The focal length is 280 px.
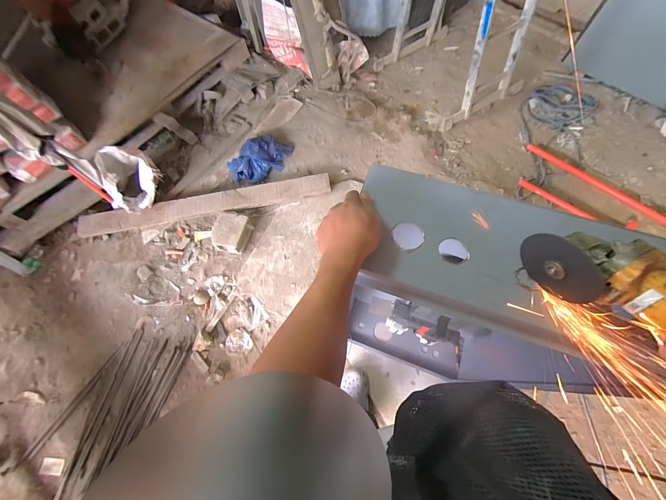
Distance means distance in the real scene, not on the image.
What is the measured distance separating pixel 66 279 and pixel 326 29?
87.43 inches

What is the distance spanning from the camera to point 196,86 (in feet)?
6.529

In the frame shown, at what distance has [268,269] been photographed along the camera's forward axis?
152.4 centimetres

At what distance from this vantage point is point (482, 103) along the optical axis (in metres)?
1.917

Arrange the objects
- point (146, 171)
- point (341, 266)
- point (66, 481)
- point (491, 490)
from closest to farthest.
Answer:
point (491, 490) < point (341, 266) < point (66, 481) < point (146, 171)

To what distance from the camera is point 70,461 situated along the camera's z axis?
47.81 inches

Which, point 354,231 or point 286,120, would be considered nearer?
point 354,231

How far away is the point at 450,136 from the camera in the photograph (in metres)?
1.851

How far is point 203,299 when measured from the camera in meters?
1.492

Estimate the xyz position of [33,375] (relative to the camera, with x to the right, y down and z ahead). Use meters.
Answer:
(-1.487, 0.622, 1.394)

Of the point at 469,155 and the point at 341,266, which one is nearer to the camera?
the point at 341,266

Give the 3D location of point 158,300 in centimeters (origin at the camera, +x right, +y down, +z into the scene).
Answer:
(-93.1, 26.9, 149.9)

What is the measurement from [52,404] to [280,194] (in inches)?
59.31

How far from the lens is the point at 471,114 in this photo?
190.4 centimetres

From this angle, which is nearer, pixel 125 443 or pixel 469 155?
pixel 125 443

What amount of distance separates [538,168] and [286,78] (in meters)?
1.778

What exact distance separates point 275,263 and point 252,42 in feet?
5.687

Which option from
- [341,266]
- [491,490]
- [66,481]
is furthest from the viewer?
[66,481]

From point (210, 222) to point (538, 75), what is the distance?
2537 millimetres

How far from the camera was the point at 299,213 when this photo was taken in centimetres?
164.8

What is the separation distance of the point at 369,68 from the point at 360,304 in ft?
6.198

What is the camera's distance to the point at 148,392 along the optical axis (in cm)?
131.3

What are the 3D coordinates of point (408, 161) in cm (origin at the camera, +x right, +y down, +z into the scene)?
(47.5, -55.5, 176.5)
